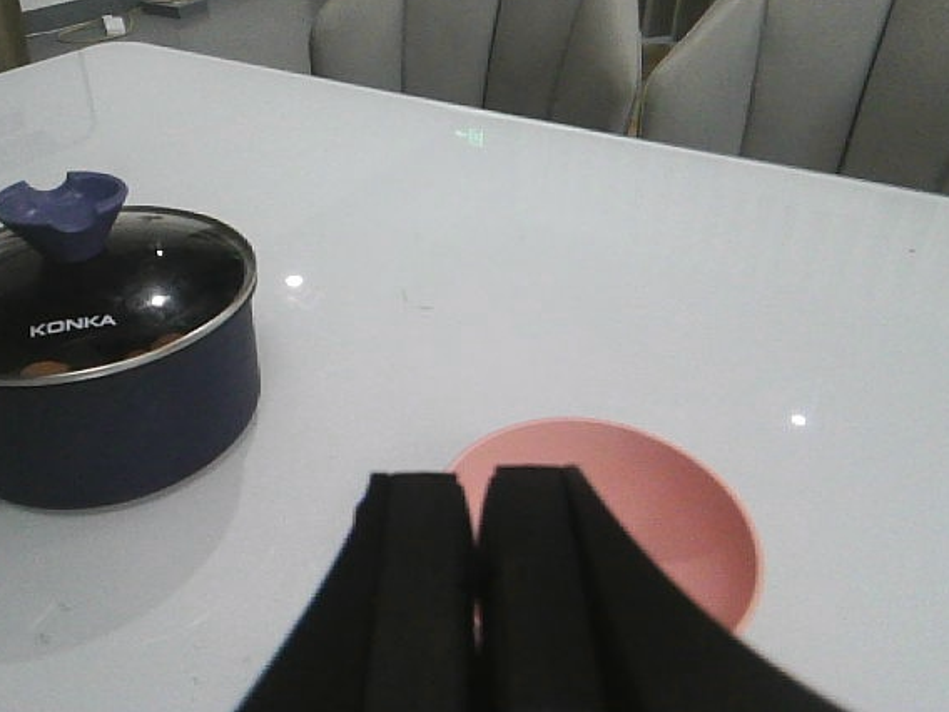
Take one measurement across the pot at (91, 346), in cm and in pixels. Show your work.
Real size ≈ 16.4 cm
Edges: (92, 172), (92, 505)
Size in the image = 505 − 172 = 333 px
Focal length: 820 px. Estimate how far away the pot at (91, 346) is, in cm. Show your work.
Depth = focal length × real size / size in the image = 820 × 16.4 / 333 = 40.4 cm
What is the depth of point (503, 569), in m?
0.091
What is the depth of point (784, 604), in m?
0.377
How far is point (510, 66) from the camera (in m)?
1.188
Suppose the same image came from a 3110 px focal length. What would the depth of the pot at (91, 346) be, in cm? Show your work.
Depth = focal length × real size / size in the image = 3110 × 16.4 / 333 = 153.2 cm
